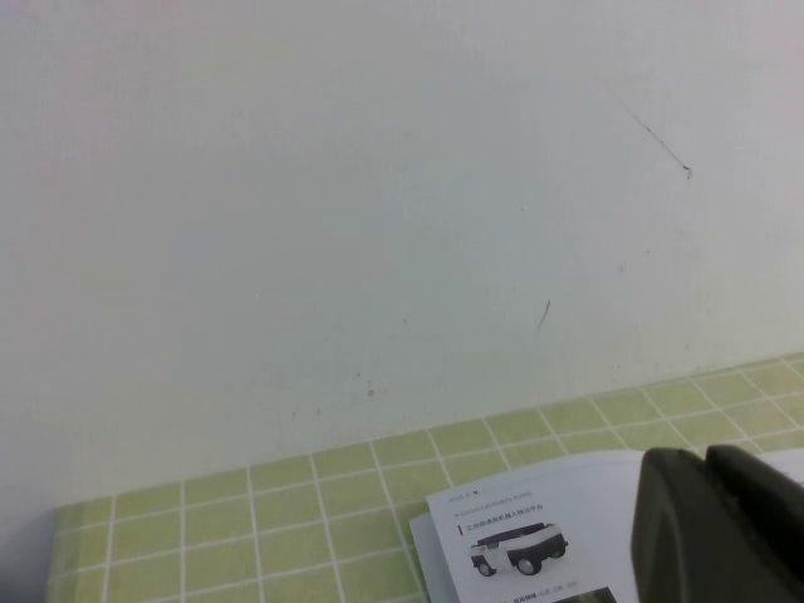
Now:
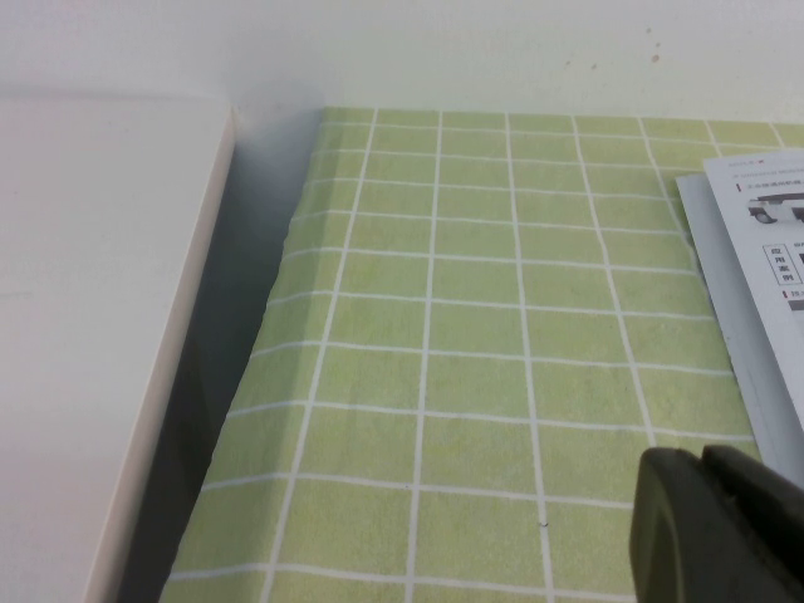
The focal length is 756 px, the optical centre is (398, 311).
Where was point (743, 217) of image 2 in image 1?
[468, 571]
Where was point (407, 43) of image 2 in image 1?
[133, 434]
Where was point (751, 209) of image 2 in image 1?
[474, 558]
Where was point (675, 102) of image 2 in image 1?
[398, 421]
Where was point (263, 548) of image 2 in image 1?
out of view
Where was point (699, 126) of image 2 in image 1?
[424, 438]
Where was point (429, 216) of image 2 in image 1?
out of view
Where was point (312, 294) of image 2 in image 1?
out of view
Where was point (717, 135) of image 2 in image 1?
[441, 446]
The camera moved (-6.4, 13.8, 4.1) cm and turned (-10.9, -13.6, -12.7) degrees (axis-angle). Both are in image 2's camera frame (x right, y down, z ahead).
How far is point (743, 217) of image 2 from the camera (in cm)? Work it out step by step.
In image 1: (468, 571)
Lens distortion: small
With the camera's turn undone = (468, 571) rotated by (10.9, 13.6, 12.7) degrees = (603, 455)
Shift in y = 455 - 217 = 238 px
Pixels from centre = 455 - 311 = 144 px
Depth = (focal length × move down - pixels from centre × move ahead) / shift = (756 × 13.8 - 144 × 4.1) / 238 = (10432.8 - 590.4) / 238 = 9842.4 / 238 = 41.4 cm
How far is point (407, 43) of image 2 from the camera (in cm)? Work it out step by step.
In image 1: (133, 434)
Lens distortion: small
With the camera's turn undone = (133, 434) rotated by (10.9, 13.6, 12.7) degrees = (319, 249)
Shift in y = 249 - 43 = 206 px
Pixels from centre = 249 - 311 = -62 px
Depth = (focal length × move down - pixels from centre × move ahead) / shift = (756 × 13.8 - (-62) × 4.1) / 206 = (10432.8 - (-254.2)) / 206 = 10687 / 206 = 51.9 cm
